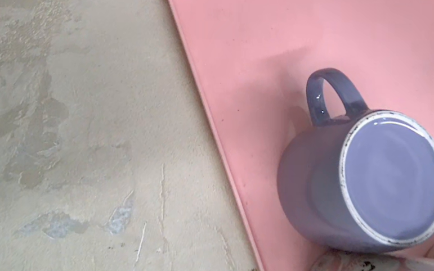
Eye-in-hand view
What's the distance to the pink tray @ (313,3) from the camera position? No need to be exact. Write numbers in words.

Thirty-three centimetres

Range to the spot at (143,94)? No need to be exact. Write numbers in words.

Twenty-nine centimetres

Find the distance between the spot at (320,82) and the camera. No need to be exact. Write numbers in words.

Twenty-eight centimetres

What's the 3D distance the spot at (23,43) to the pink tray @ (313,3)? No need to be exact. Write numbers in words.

Twenty-three centimetres

